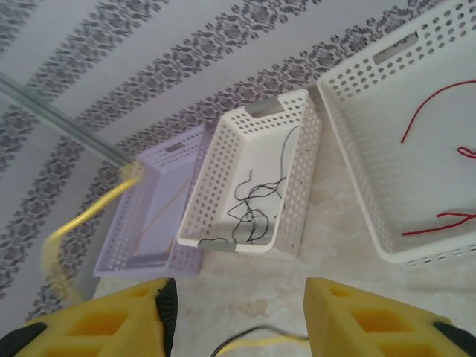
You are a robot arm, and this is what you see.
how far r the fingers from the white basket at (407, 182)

385 millimeters away.

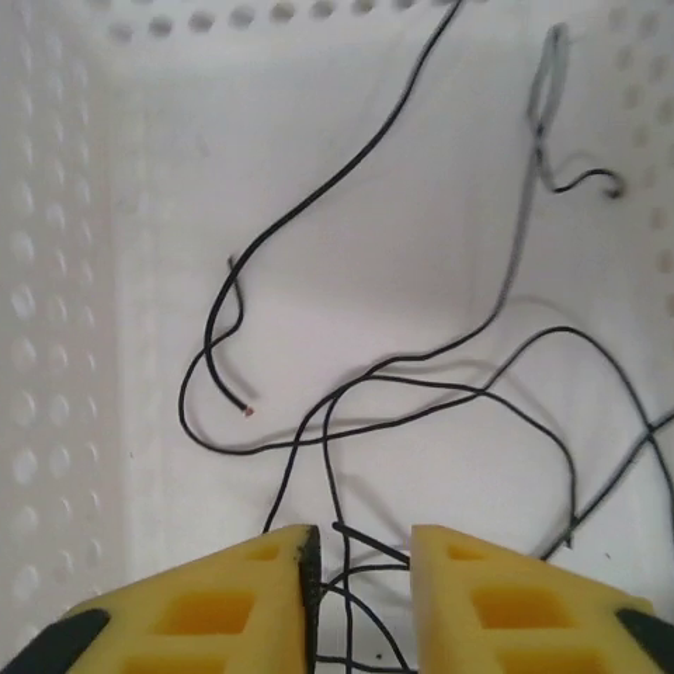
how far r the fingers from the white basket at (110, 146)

188 millimeters away.

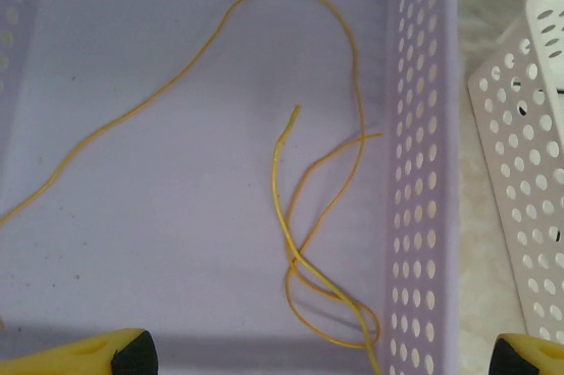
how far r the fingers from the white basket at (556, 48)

277 millimeters away.

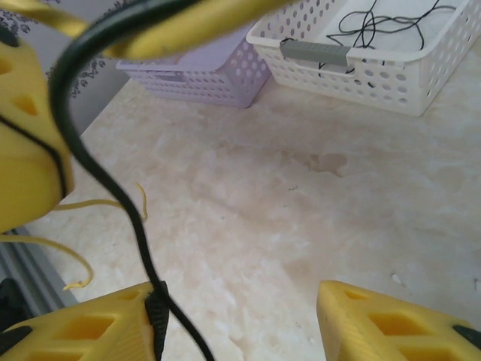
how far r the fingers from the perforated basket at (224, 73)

310 millimeters away.

